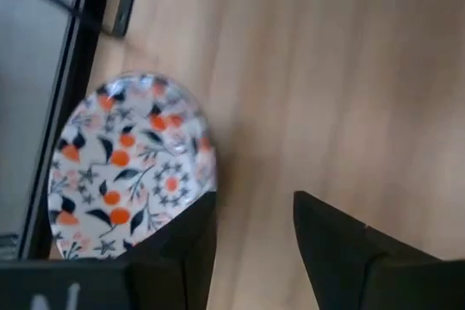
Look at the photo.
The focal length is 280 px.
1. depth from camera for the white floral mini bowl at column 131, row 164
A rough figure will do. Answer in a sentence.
Its depth is about 200 mm.
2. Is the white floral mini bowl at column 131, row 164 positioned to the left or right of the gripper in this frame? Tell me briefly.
Looks like left.
